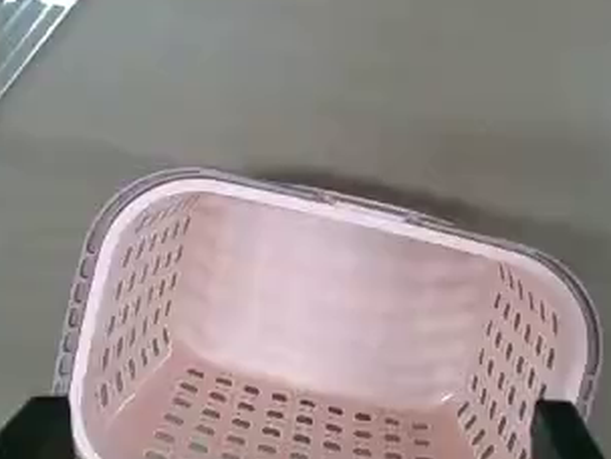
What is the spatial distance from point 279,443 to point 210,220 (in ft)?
0.56

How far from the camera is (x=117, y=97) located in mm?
605

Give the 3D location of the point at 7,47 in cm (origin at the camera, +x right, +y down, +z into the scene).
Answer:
(-22.8, -14.0, 59.9)

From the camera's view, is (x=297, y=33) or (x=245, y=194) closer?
(x=245, y=194)

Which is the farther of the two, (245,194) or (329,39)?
(329,39)

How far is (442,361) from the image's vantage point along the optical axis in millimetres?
618

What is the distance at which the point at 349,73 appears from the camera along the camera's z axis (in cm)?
59.1

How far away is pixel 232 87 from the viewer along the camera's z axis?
0.60 meters

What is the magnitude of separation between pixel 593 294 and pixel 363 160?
211 mm

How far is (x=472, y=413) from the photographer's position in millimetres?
578

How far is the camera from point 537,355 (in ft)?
1.63

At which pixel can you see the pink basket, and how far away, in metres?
(329, 369), 0.625 metres

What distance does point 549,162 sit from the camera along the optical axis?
1.953ft

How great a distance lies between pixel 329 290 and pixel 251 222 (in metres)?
0.08

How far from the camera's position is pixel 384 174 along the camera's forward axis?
1.983 feet

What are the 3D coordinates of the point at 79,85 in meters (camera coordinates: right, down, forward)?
(-0.173, -0.112, 0.605)

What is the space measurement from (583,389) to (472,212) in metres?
0.19

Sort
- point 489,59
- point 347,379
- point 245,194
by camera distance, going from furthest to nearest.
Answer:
point 347,379
point 489,59
point 245,194
